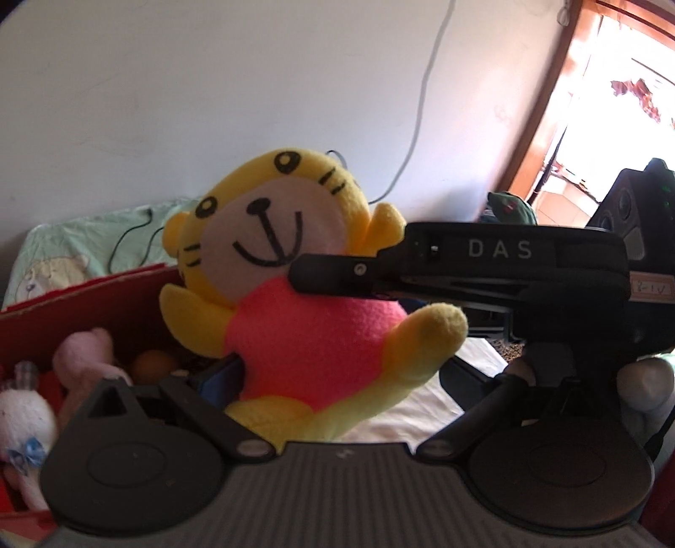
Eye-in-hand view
what's the gap in depth from the yellow tiger toy at pixel (295, 303) to the red box at pixel (84, 296)
3.0 inches
